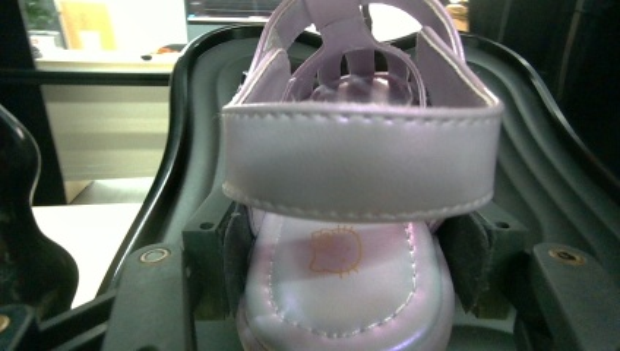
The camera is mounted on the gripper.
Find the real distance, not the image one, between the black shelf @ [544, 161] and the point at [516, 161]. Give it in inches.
0.6 inches
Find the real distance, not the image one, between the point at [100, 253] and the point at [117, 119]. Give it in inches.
35.0 inches
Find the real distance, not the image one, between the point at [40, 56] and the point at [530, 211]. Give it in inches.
57.0 inches
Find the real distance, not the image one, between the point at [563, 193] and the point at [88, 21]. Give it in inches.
72.7 inches
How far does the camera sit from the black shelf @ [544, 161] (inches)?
8.2 inches
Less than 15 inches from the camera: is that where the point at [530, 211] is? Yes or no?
yes
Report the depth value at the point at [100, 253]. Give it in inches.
12.9 inches
